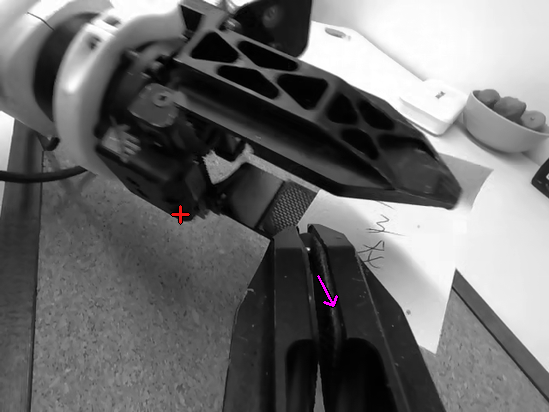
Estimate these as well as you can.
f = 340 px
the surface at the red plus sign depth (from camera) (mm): 119
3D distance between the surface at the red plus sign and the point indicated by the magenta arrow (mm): 72
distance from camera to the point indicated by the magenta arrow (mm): 65
